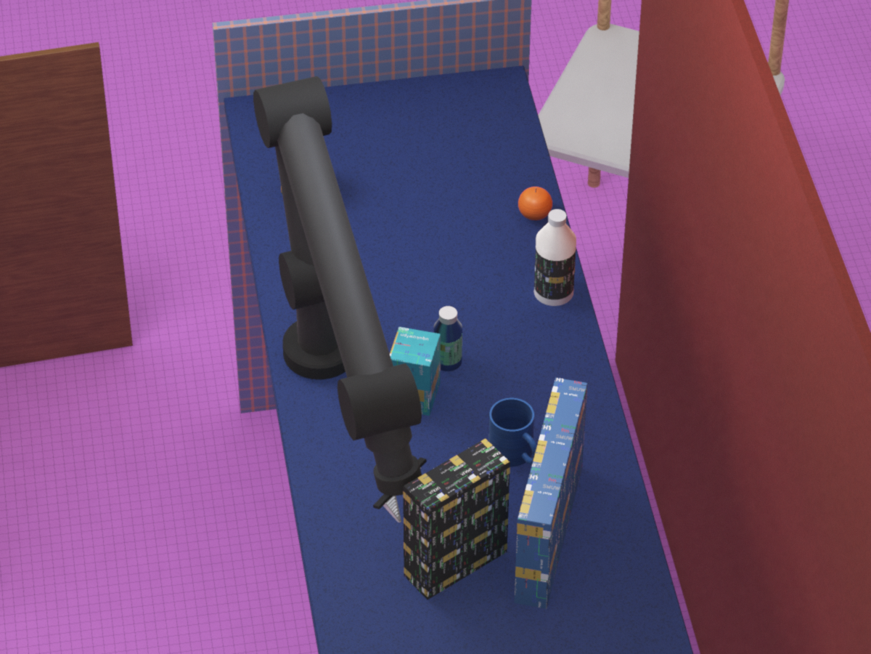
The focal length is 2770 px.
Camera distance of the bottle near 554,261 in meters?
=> 4.68 m
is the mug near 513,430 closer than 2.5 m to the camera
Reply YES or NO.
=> NO
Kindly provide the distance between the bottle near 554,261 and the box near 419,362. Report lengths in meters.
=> 0.34 m
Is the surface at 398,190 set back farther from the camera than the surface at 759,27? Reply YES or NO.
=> NO
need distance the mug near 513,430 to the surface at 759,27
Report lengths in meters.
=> 2.43 m
